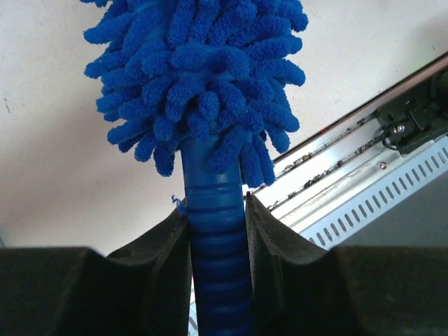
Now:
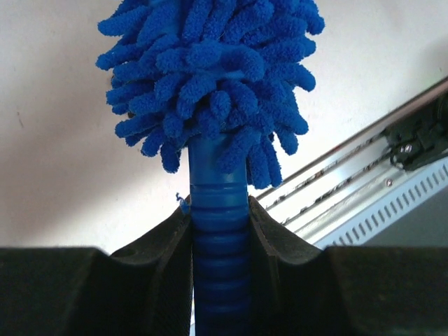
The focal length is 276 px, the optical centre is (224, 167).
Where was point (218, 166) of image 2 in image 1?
moved
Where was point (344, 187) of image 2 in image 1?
[335, 171]
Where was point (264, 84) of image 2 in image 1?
moved
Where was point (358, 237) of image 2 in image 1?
[352, 224]
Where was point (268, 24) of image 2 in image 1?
moved
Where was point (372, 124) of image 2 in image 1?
[363, 107]
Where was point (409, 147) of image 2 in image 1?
[402, 127]
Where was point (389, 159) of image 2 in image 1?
[382, 141]
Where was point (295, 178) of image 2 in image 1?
[281, 161]
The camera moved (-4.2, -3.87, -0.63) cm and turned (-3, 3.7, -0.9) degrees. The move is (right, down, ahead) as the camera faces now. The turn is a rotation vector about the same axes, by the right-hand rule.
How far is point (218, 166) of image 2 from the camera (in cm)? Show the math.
In image 1: it moved, so can't triangulate
Depth ≈ 11.0 cm
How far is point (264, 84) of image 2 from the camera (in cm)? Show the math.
In image 1: it moved, so can't triangulate
Depth ≈ 10.2 cm
